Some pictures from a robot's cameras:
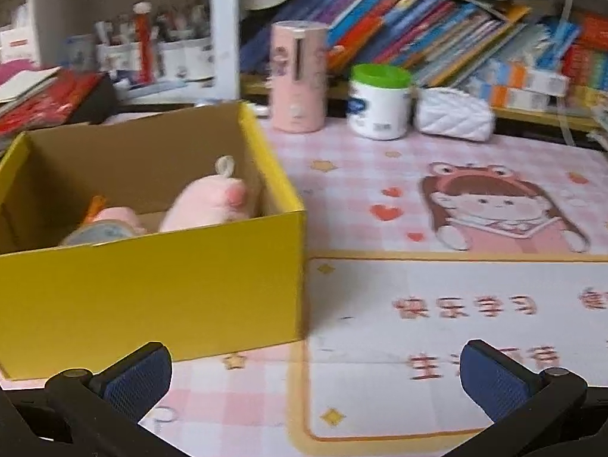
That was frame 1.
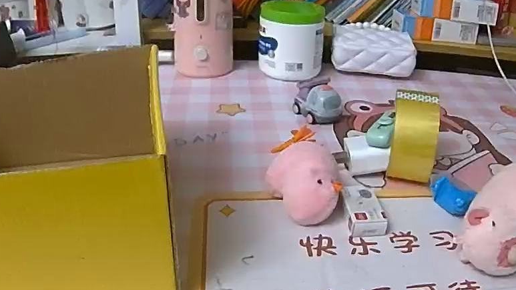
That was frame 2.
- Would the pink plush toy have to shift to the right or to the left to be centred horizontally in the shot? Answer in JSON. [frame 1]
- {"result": "right"}
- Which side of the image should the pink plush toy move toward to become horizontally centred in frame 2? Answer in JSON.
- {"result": "left"}
